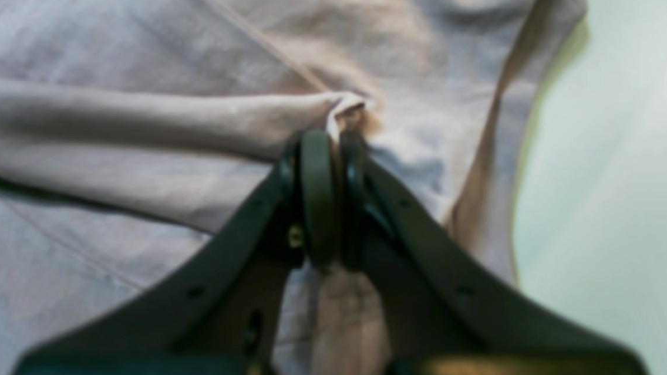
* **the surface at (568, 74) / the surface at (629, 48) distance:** 0.025 m
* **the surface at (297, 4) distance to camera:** 0.127 m
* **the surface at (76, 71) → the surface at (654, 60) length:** 0.227 m
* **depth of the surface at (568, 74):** 0.125 m
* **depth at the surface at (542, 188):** 0.125 m
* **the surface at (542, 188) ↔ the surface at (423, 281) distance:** 0.092 m
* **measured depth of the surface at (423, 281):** 0.062 m
